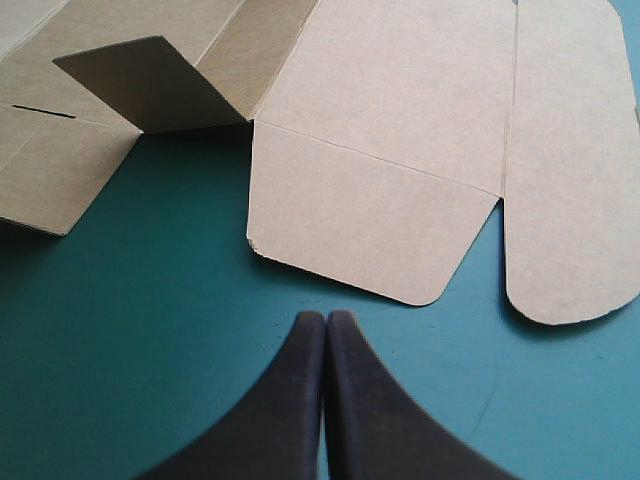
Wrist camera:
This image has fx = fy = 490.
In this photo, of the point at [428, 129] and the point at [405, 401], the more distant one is the point at [428, 129].
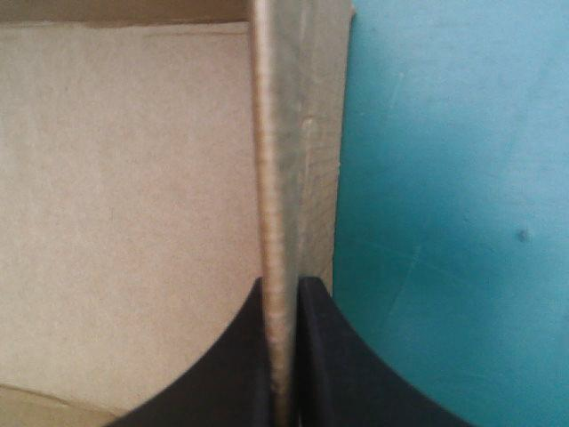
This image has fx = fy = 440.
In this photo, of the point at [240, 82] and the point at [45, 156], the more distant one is the point at [45, 156].
